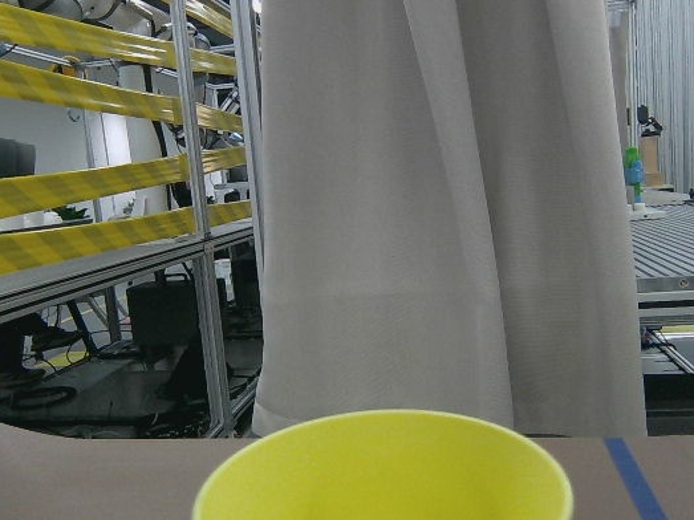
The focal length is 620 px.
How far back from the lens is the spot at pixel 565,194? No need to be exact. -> 0.82 metres from the camera.
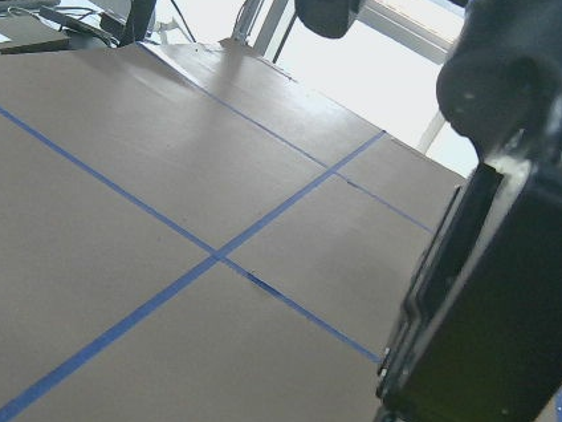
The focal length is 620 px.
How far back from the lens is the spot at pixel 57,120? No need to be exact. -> 0.72 metres from the camera.
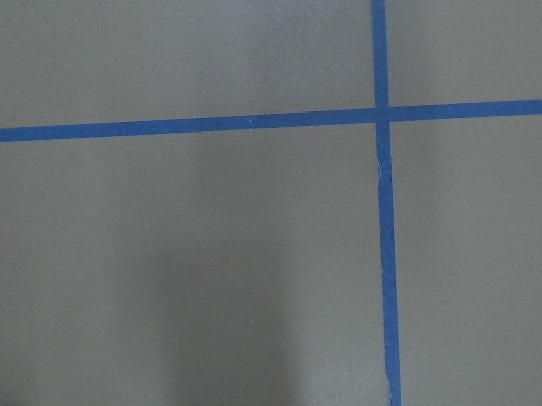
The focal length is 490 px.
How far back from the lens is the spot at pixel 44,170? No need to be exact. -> 0.36 metres from the camera.
